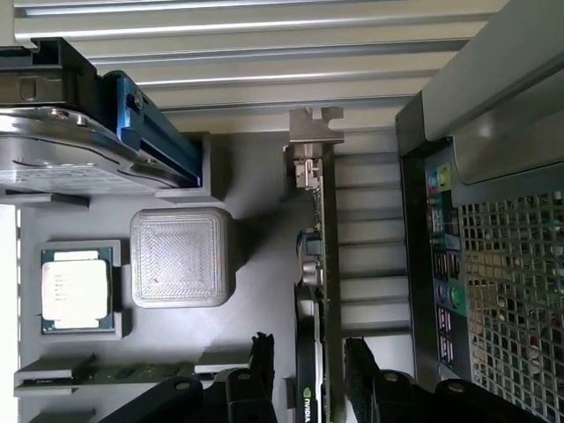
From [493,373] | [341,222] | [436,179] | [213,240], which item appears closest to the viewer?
[213,240]

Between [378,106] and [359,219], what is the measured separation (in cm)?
8.3

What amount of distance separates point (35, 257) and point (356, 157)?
0.764ft

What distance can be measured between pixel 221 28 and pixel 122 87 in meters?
0.17

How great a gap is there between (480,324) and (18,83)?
0.694 ft

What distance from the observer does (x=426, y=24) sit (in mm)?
252

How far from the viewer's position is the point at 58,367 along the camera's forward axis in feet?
0.70

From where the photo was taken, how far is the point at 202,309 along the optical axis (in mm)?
239

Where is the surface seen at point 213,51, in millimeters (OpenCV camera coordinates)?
(-49, -119, 250)

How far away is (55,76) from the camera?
9.1cm

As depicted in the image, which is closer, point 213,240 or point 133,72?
point 213,240

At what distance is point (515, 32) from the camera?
0.12m

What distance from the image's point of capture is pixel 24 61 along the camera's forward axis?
0.09 meters

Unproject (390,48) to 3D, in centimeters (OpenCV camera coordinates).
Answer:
(8.0, -12.3, 25.2)

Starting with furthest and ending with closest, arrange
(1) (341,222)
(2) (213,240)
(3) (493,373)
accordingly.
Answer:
(1) (341,222), (3) (493,373), (2) (213,240)

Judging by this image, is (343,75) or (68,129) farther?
(343,75)

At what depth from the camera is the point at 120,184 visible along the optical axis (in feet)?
0.60

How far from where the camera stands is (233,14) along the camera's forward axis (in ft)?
0.83

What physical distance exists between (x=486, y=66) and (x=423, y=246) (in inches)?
4.80

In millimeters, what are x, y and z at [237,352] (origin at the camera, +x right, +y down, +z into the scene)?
(-29, 92, 232)

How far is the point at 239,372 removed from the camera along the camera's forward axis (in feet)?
0.34

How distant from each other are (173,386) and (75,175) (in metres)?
0.11
